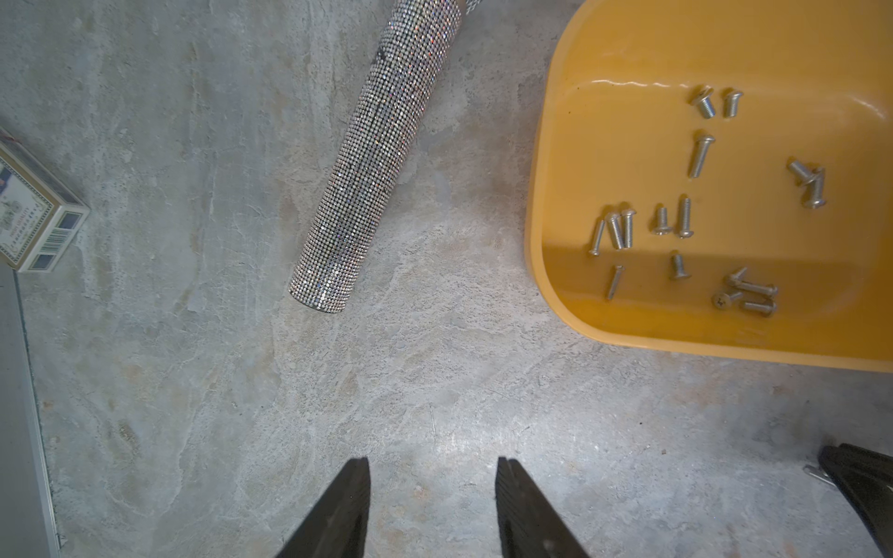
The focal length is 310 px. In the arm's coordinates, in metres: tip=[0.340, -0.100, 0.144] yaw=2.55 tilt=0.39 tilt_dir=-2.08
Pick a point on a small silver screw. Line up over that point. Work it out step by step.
Small silver screw: pixel (686, 231)
Going straight down, the gripper lands at: (442, 347)
Offset right in the picture ≈ 0.158 m
Offset up in the picture ≈ 0.076 m
Picture right, in the arm's axes = (cos(yaw), sin(yaw)) = (cos(2.55), sin(2.55)) = (-0.830, 0.558)
Picture up, in the arm's axes = (-sin(yaw), cos(yaw)) = (-0.558, -0.830)
Move = offset right × picture right + offset up × picture up = 0.158 × (-0.830, 0.558) + 0.076 × (-0.558, -0.830) = (-0.174, 0.025) m
New position = tip + move = (0.340, -0.100) + (-0.174, 0.025) = (0.166, -0.075) m
Length of the move = √((-0.174)² + 0.025²) = 0.176 m
Lined up before moving (within 0.02 m)? 0.176 ≥ 0.02, so no
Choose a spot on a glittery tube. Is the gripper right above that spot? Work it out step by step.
Glittery tube: pixel (423, 26)
Going straight down, the gripper lands at: (442, 347)
Offset right in the picture ≈ -0.009 m
Offset up in the picture ≈ 0.178 m
Picture right, in the arm's axes = (cos(yaw), sin(yaw)) = (cos(2.55), sin(2.55)) = (-0.830, 0.558)
Picture up, in the arm's axes = (-sin(yaw), cos(yaw)) = (-0.558, -0.830)
Move = offset right × picture right + offset up × picture up = -0.009 × (-0.830, 0.558) + 0.178 × (-0.558, -0.830) = (-0.092, -0.153) m
New position = tip + move = (0.340, -0.100) + (-0.092, -0.153) = (0.248, -0.253) m
Length of the move = √((-0.092)² + (-0.153)²) = 0.179 m
Lined up (within 0.02 m)? 0.179 ≥ 0.02, so no
